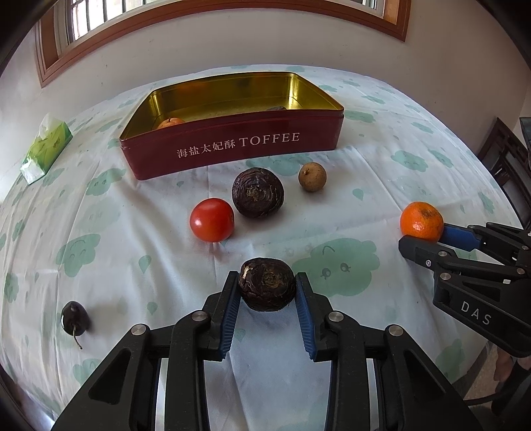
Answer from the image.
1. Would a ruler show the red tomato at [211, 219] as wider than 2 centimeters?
Yep
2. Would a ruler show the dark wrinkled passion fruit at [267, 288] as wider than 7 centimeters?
Nope
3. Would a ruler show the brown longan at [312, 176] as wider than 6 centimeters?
Nope
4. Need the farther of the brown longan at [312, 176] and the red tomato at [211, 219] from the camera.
The brown longan
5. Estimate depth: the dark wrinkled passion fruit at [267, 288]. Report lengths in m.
0.105 meters
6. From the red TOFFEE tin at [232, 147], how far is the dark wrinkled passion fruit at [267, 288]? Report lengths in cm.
14.0 centimeters
